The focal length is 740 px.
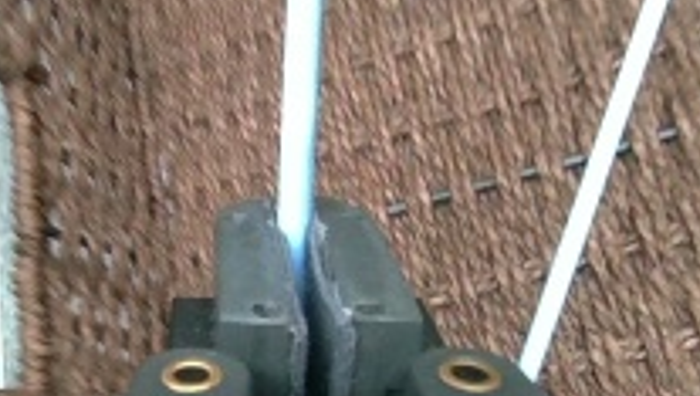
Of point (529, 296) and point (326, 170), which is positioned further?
point (326, 170)

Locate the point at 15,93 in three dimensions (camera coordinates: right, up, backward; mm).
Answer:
(-90, 29, -186)

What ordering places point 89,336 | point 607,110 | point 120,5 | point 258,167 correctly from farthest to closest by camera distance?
point 120,5 > point 258,167 > point 607,110 > point 89,336

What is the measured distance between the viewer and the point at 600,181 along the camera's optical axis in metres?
0.214

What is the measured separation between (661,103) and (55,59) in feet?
0.565

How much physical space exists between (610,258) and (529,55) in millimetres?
63

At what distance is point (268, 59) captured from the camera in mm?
251

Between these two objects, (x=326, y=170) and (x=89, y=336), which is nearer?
(x=89, y=336)

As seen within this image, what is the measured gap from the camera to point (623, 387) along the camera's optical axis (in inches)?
7.91

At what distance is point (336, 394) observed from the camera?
0.079m

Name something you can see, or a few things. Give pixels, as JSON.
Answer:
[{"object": "thin light-blue wire hanger", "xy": [309, 15]}]

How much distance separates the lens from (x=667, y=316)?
0.204 meters

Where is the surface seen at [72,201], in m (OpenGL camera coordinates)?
(-0.080, -0.001, -0.202)

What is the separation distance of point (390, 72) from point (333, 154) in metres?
0.031

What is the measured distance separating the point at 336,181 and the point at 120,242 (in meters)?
0.070

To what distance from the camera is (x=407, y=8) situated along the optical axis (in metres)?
0.243

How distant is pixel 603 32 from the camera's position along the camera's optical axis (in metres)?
0.226

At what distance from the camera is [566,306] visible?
0.209 meters
